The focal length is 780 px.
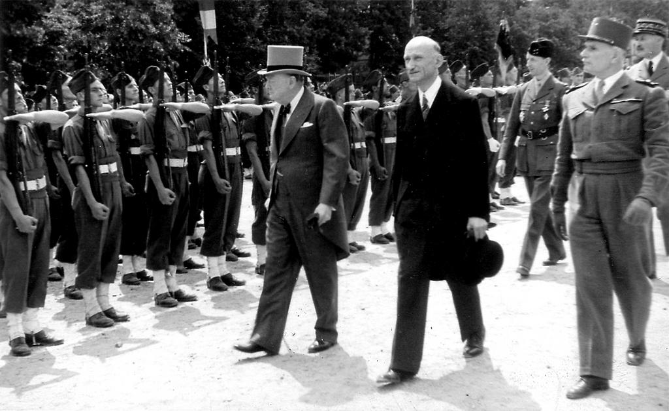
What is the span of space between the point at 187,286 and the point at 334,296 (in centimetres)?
294

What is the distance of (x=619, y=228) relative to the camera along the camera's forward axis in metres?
4.82

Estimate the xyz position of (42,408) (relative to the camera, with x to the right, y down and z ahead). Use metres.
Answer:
(-1.83, 1.28, 4.86)

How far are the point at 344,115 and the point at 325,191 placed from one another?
457cm

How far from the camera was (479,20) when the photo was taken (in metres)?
40.2

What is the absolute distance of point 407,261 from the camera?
5004 millimetres

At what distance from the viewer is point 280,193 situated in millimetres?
5816

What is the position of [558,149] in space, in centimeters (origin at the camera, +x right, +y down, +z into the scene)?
(154, -39, 532)

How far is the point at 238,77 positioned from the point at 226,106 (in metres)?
20.5

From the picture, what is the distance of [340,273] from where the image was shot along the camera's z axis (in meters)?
8.55

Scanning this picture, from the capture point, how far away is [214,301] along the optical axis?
7.62 metres

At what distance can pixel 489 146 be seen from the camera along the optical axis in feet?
36.6

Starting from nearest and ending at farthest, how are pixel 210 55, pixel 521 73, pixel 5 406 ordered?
pixel 5 406 → pixel 210 55 → pixel 521 73

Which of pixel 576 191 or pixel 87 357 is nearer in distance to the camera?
pixel 576 191

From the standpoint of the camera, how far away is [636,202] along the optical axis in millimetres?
4582

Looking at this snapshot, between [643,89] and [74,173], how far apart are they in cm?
516

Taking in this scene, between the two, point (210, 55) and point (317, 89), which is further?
point (317, 89)

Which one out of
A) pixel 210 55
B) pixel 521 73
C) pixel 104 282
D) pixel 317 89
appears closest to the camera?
pixel 104 282

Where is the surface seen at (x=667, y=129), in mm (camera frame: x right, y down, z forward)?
(2024, -463, 4719)

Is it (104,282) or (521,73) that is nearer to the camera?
(104,282)

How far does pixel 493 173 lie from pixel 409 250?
783 cm

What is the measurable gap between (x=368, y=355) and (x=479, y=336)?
31.6 inches

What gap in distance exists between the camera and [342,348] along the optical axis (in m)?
5.81
